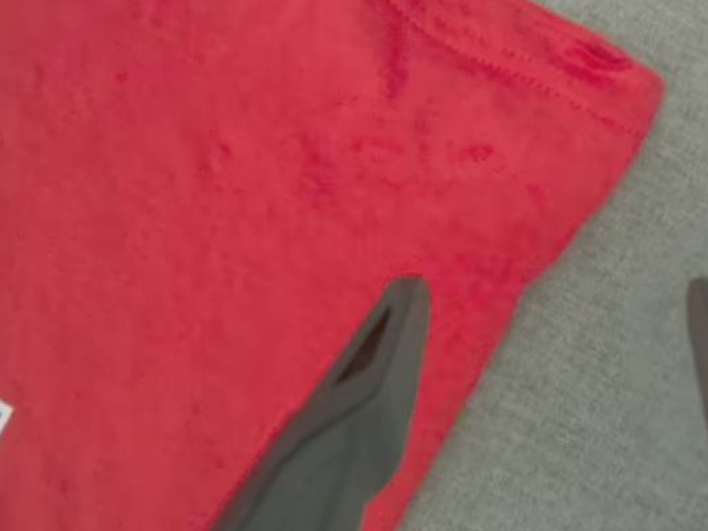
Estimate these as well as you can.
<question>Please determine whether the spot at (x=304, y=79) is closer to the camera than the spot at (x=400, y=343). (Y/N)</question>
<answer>N</answer>
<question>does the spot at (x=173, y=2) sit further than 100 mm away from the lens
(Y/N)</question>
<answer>Y</answer>
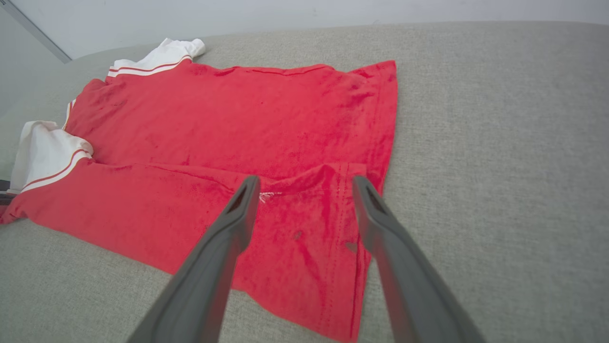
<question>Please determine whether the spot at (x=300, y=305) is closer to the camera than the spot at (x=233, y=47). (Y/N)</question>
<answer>Y</answer>
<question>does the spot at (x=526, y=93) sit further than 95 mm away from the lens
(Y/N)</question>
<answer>Y</answer>
